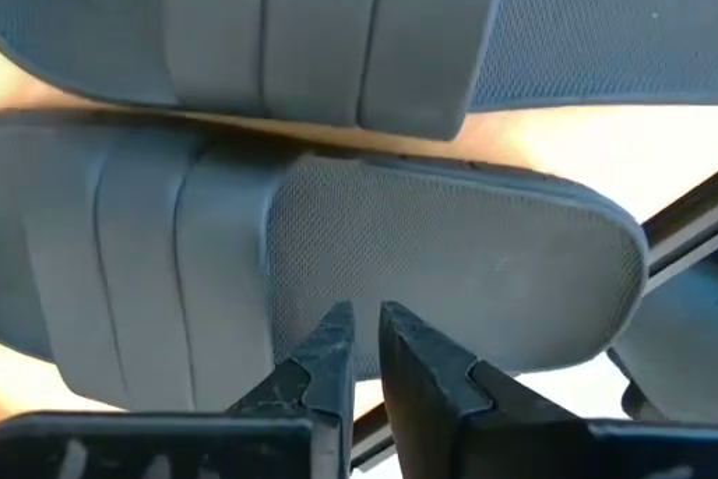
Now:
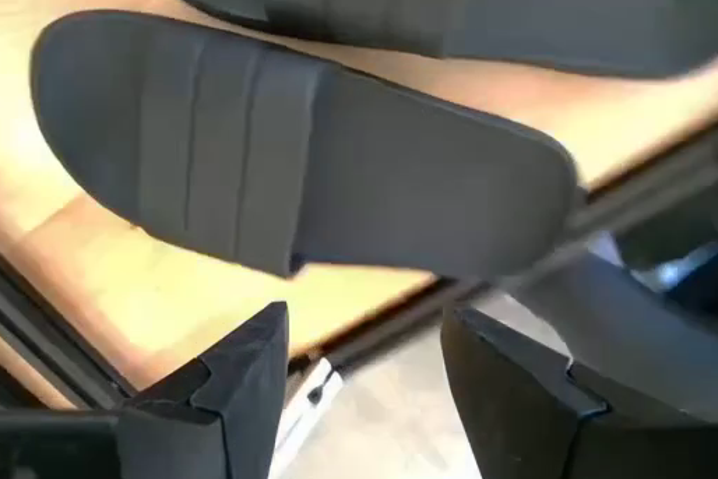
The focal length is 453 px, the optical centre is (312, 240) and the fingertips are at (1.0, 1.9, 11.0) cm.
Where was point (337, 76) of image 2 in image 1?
[300, 166]
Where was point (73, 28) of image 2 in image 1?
out of view
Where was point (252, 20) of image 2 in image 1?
[159, 104]
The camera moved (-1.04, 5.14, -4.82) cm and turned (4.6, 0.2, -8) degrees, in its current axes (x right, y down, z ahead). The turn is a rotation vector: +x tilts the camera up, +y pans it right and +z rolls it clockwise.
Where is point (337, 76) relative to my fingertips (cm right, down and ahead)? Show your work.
Match in image 1: (300, 166)
Lens distortion: small
With the camera's turn undone = (300, 166) rotated by (-4.6, -0.2, 8) degrees = (306, 202)
Disparity in y = 202 - 76 = 126 px
Pixels from centre = 202 - 240 = -38 px
Depth = (focal length * move down - pixels from centre * move ahead) / disparity = (453 * 5.14 - (-38) * (-4.82)) / 126 = (2328.42 - 183.16) / 126 = 2145.26 / 126 = 17.0 cm
Right of the camera = (x - centre x) * depth / focal length = (337 - 312) * 17.0 / 453 = 0.9 cm
Down from the camera = (y - centre y) * depth / focal length = (76 - 240) * 17.0 / 453 = -6.2 cm
Offset = (right, down, depth) - fingertips = (0.9, -6.2, 17.0) - (1.0, 1.9, 11.0) = (-0.1, -8.1, 6.0) cm
Between the fingers? no
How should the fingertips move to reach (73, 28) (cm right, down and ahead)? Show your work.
Match in image 1: out of view, so can't triangulate
Depth: about 16.5 cm
Right of the camera = (x - centre x) * depth / focal length = (73 - 312) * 16.5 / 453 = -8.7 cm
Down from the camera = (y - centre y) * depth / focal length = (28 - 240) * 16.5 / 453 = -7.7 cm
Offset = (right, down, depth) - fingertips = (-8.7, -7.7, 16.5) - (1.0, 1.9, 11.0) = (-9.7, -9.6, 5.5) cm
Between the fingers? no
